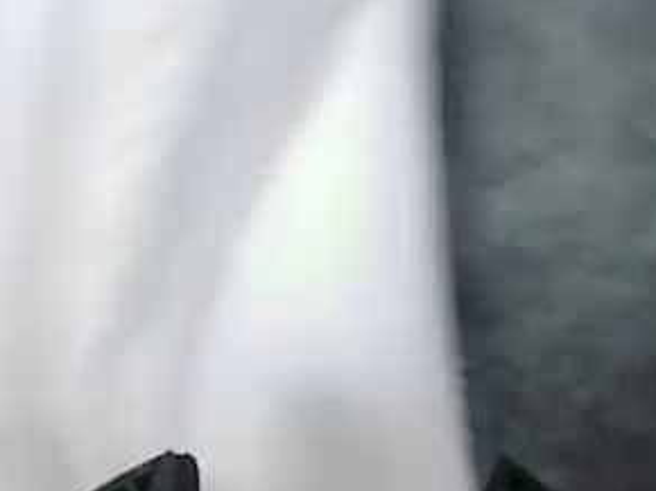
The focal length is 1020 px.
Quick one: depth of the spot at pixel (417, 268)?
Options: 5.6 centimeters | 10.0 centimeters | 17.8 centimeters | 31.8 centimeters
17.8 centimeters
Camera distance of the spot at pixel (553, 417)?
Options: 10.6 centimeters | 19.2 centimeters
19.2 centimeters
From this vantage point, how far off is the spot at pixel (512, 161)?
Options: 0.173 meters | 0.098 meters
0.173 meters
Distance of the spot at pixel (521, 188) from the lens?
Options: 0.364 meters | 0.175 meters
0.175 meters
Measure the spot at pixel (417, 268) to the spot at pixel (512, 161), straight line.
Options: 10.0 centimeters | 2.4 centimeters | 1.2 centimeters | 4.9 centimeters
2.4 centimeters
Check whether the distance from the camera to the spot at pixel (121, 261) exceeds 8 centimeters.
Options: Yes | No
Yes
